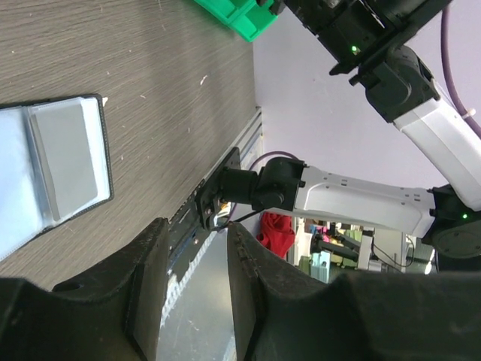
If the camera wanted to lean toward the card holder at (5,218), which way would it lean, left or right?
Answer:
Left.
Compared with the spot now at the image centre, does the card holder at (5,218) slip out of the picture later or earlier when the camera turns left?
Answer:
Later.
